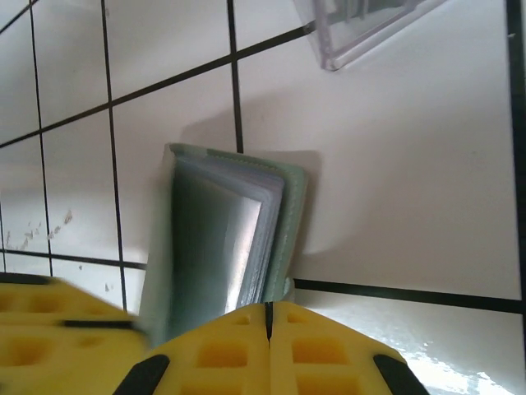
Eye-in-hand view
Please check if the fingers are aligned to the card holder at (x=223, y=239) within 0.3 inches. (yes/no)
No
